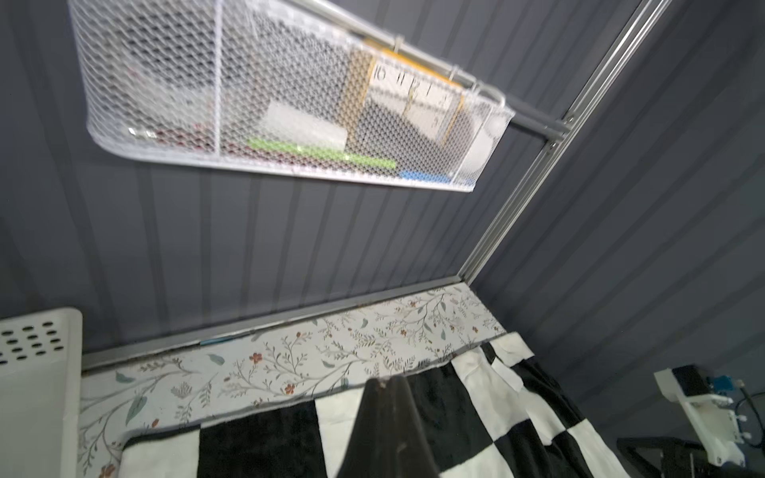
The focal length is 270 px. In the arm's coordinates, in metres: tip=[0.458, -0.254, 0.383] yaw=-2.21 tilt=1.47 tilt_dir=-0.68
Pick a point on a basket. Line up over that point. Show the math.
Basket: pixel (224, 83)
Going straight down, the gripper lands: below the picture
Gap right in the picture ≈ -0.130 m
Gap up in the picture ≈ 0.165 m
Picture right, in the arm's axes = (cos(yaw), sin(yaw)) = (cos(-2.21), sin(-2.21)) = (-0.597, -0.803)
Picture up, in the arm's axes = (-sin(yaw), cos(yaw)) = (0.803, -0.597)
Move = gap right × picture right + gap up × picture up = -0.130 × (-0.597, -0.803) + 0.165 × (0.803, -0.597) = (0.210, 0.006) m
Target = tip + move = (0.458, -0.254) + (0.210, 0.006) = (0.668, -0.248) m
Length of the move = √(0.210² + 0.006²) = 0.210 m
Lined up already (within 0.02 m)? 0.210 ≥ 0.02, so no
